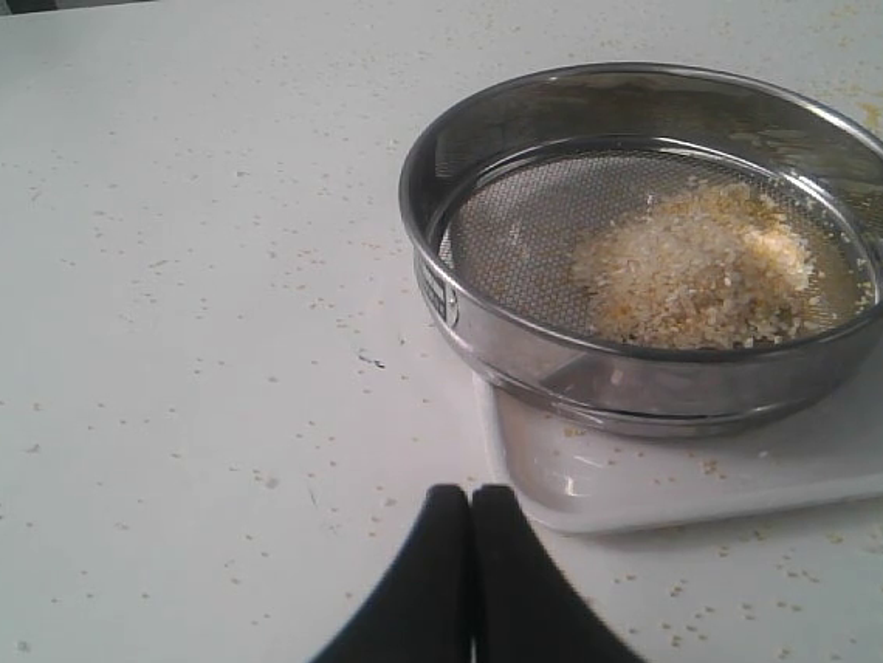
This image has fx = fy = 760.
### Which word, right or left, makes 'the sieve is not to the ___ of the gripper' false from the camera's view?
Right.

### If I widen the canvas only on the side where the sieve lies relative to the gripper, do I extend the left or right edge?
Right.

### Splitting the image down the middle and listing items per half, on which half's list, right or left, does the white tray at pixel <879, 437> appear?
Right.

